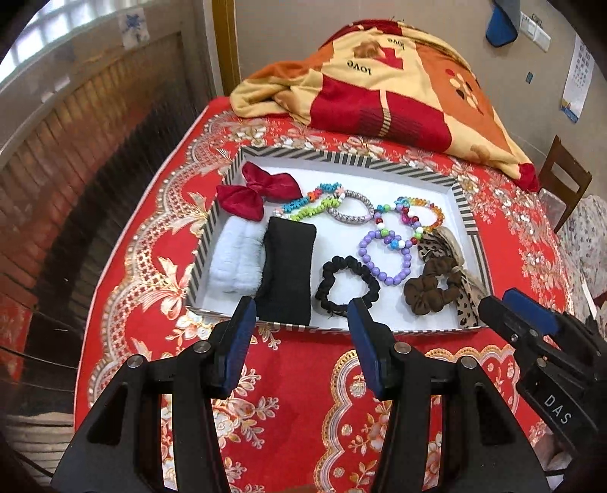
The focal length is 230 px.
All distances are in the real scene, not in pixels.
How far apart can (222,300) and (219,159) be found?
227 mm

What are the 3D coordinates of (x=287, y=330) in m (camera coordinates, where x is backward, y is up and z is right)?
(-0.215, -0.079, -0.012)

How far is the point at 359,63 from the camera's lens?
0.366m

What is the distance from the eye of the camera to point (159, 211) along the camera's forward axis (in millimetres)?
281

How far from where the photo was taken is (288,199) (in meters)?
0.283

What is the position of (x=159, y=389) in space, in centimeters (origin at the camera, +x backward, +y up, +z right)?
(-6.3, -5.2, -5.2)

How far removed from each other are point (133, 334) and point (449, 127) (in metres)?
0.603

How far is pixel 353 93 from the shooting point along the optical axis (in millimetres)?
373

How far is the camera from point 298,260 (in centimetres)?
20.7

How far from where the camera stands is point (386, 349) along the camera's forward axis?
0.259 feet

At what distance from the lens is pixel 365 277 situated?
0.781 feet

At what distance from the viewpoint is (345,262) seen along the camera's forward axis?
0.243m

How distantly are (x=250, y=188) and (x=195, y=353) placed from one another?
0.213m

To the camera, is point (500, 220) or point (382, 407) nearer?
point (382, 407)

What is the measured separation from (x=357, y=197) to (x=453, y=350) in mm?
226

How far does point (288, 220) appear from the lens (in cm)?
23.2

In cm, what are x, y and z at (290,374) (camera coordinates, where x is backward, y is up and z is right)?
(-19.5, -11.7, -0.9)

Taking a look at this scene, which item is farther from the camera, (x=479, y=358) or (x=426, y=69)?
(x=426, y=69)

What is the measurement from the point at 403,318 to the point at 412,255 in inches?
3.20

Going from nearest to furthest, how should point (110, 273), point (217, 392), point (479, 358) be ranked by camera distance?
point (217, 392) < point (479, 358) < point (110, 273)

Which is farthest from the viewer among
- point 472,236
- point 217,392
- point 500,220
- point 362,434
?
point 500,220

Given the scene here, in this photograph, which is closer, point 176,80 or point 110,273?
point 110,273

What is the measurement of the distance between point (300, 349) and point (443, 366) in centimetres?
15.7
